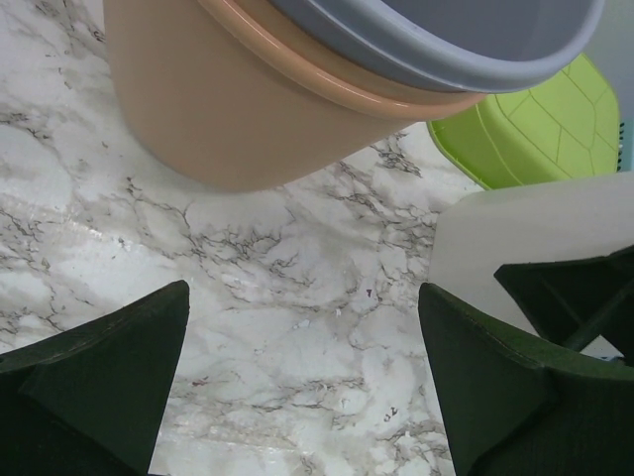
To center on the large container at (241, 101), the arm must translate left.
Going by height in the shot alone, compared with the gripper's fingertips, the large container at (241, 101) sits higher.
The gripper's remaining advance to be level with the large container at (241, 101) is 0.097 metres.
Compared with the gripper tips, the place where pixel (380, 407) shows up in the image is lower.
